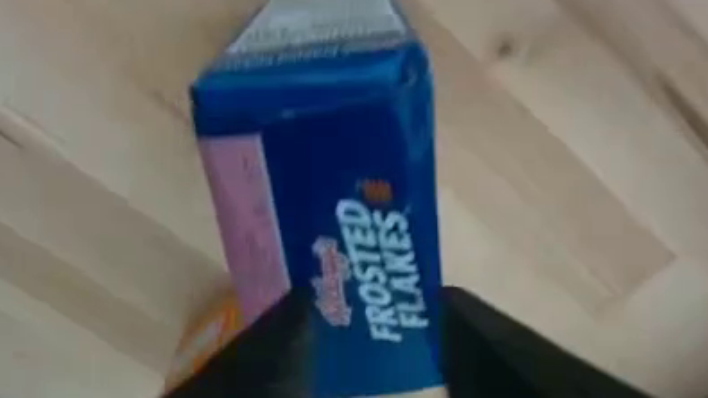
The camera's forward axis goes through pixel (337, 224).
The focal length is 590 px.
(1) Estimate the position of the pink strip with respect to the gripper's fingertips: three numbers x, y, z in meters, camera axes x right, y down, z forward.
Solution: -0.029, -0.030, -0.004
